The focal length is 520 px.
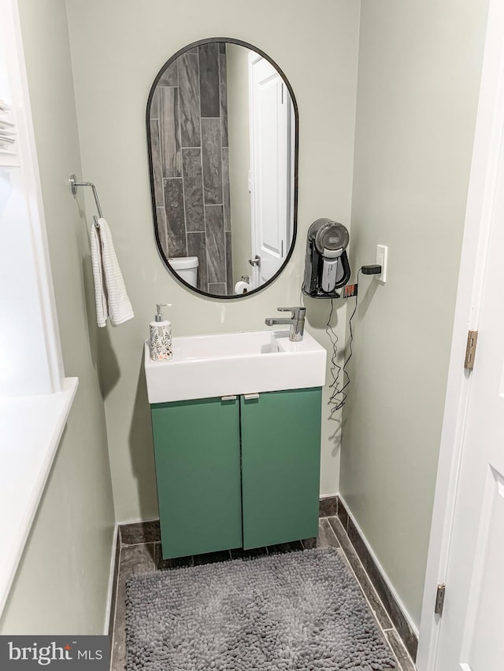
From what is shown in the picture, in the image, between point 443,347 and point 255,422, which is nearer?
point 443,347

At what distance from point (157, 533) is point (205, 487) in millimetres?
480

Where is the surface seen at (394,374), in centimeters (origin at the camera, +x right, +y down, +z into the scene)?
(47, 13, 175)

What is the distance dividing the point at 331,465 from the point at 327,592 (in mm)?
565

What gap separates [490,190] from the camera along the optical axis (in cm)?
119

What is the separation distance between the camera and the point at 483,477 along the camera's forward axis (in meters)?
1.31

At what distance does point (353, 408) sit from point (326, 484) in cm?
45

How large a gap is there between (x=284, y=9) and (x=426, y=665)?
2204 mm

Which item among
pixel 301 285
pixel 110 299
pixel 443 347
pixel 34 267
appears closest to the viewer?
pixel 34 267

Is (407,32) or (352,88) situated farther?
(352,88)

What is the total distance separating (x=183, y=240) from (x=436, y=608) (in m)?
1.46

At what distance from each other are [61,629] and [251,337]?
4.03ft

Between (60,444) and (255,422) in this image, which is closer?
(60,444)

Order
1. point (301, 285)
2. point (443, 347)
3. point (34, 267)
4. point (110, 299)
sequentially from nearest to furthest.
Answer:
point (34, 267) → point (443, 347) → point (110, 299) → point (301, 285)

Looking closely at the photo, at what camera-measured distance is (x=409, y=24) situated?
1.52 m

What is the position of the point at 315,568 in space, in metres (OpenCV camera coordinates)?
(0.25, 0.92, 2.07)

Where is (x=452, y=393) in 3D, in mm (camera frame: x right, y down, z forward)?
(530, 154, 1388)

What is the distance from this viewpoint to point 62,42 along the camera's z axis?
1.60 metres

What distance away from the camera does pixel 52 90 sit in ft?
4.65

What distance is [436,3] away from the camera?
137cm

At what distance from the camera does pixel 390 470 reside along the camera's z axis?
71.7 inches

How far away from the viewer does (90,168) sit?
6.01 feet

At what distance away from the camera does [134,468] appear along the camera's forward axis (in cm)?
220
